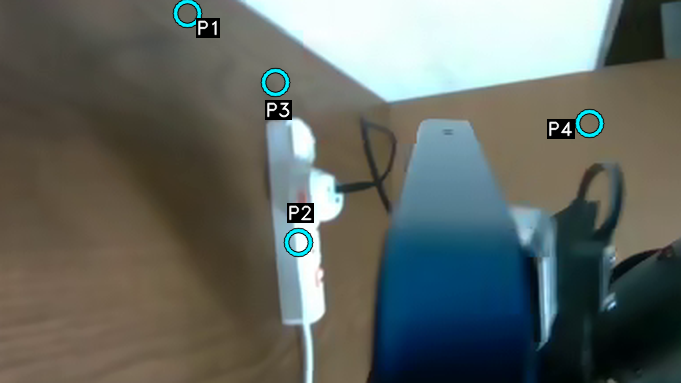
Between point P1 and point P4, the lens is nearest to point P1.
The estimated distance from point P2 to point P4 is 0.565 meters.
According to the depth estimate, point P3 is 0.634 meters from the camera.
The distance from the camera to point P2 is 0.578 meters.
